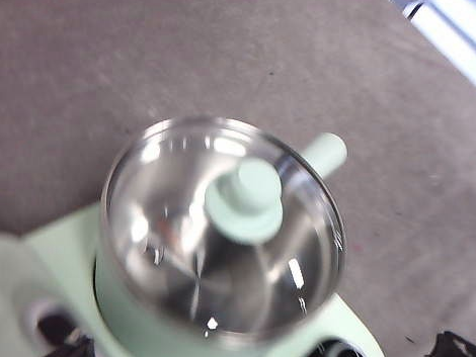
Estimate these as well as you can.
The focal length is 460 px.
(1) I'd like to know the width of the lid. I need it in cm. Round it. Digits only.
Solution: 16
